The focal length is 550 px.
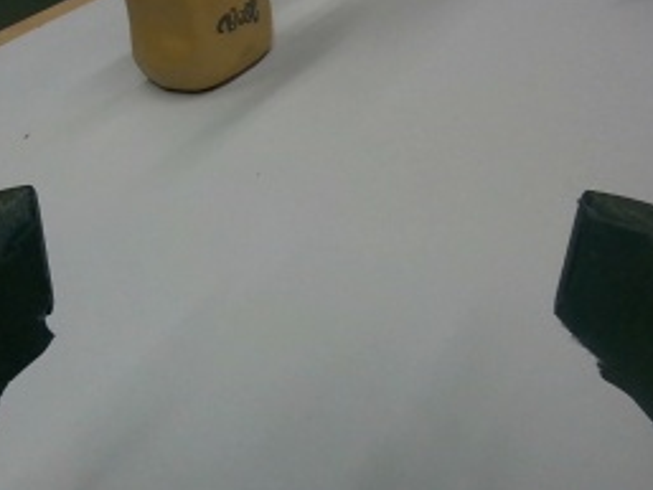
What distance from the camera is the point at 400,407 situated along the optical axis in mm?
158

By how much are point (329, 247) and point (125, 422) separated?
93mm

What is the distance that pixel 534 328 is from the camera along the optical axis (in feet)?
0.575

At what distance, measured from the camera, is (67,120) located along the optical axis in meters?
0.297

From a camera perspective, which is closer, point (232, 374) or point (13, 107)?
point (232, 374)

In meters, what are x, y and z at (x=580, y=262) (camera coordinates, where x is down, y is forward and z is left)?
(0.003, 0.090, -0.039)

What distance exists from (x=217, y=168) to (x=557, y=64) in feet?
0.591

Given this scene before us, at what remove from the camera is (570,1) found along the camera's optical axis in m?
0.343

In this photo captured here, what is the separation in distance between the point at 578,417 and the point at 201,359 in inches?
4.26

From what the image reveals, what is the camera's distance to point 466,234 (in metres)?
0.207

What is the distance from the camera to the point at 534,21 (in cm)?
32.7

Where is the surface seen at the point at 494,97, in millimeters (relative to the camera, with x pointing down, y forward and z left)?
(-70, 272, -79)

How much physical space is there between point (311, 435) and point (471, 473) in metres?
0.042

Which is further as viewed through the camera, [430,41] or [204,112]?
[430,41]

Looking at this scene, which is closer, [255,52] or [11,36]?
[255,52]

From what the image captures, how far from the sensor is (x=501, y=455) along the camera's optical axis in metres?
0.147

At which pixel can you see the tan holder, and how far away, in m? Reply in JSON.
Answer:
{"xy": [194, 8], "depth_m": 0.272}

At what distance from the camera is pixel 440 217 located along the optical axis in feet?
0.704
